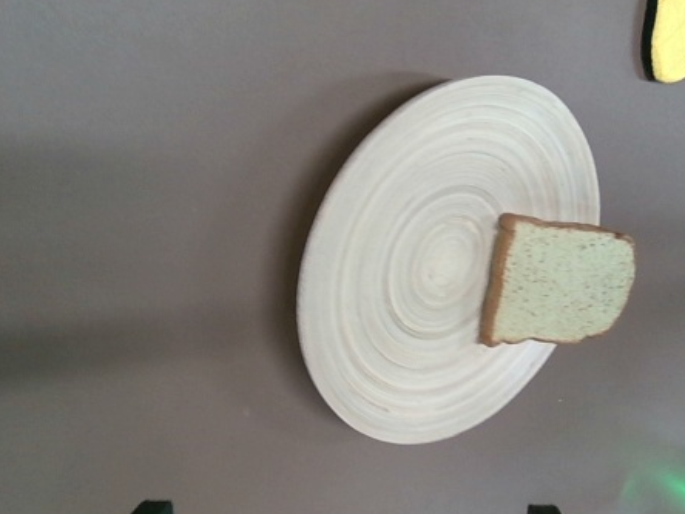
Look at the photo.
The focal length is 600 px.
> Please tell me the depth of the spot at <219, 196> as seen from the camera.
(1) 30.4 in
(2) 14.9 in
2
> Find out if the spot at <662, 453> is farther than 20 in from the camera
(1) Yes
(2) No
1
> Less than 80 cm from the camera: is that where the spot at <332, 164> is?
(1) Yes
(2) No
1
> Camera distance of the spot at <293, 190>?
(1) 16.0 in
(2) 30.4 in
1
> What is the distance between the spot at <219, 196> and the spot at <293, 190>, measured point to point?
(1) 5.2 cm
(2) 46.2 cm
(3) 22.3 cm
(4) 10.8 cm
1
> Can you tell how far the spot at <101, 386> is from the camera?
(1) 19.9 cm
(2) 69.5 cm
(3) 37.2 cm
3
